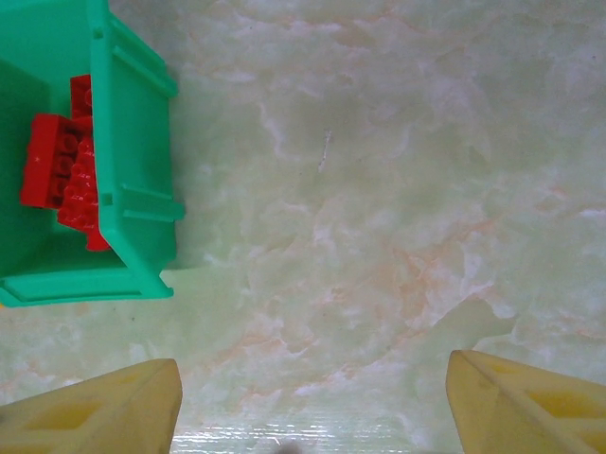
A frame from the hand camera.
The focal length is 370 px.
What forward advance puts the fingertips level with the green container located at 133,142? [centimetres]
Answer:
About 14.6 centimetres.
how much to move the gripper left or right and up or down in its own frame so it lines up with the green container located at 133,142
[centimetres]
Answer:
10.2 centimetres to the left, 2.8 centimetres up.
